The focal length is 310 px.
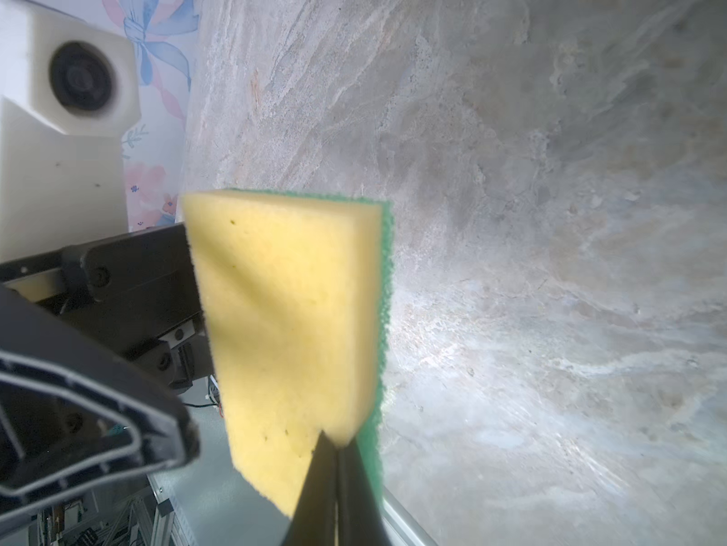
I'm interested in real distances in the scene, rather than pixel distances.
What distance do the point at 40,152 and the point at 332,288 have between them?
0.12 m

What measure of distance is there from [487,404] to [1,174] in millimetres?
298

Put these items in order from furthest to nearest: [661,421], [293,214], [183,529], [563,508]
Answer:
[183,529] > [563,508] > [661,421] > [293,214]

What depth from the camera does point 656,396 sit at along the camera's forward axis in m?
0.20

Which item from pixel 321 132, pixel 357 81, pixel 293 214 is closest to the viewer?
pixel 293 214

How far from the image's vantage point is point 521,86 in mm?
225

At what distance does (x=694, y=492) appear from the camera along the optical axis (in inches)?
7.43

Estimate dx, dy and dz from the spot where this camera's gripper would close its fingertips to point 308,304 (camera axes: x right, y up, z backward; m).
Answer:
(-0.004, 0.043, 0.018)

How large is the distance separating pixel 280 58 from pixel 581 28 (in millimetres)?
306

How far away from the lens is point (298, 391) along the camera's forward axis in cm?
8.6

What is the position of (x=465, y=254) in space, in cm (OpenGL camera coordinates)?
(8.0, 1.4, -25.4)

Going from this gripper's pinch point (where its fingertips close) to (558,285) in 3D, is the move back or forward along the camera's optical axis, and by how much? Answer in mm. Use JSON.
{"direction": "forward", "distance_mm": 125}

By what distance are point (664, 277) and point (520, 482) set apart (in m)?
0.16

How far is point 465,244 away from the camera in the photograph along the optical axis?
253 millimetres

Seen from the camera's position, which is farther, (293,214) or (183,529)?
(183,529)

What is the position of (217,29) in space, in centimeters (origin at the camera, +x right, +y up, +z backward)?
(-22.2, 34.5, -44.5)

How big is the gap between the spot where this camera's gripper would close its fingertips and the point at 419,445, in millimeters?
225

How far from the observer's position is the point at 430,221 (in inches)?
10.56

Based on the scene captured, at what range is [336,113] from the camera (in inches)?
12.65

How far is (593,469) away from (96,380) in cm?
27.6

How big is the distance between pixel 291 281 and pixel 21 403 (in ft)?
0.29

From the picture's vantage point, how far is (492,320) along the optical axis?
0.24 meters

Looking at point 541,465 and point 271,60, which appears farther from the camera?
point 271,60

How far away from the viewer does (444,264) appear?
264 millimetres

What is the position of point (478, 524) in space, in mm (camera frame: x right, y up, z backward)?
(93, -193, -260)

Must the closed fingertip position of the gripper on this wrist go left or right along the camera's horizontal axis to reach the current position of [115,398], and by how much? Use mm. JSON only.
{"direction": "left", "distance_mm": 47}

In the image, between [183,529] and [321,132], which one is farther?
[183,529]
